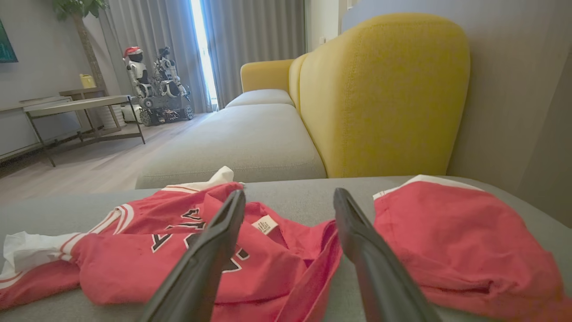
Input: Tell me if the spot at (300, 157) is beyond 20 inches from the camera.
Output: yes
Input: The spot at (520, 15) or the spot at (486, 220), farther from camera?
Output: the spot at (520, 15)
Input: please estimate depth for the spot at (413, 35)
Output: 17.4 inches
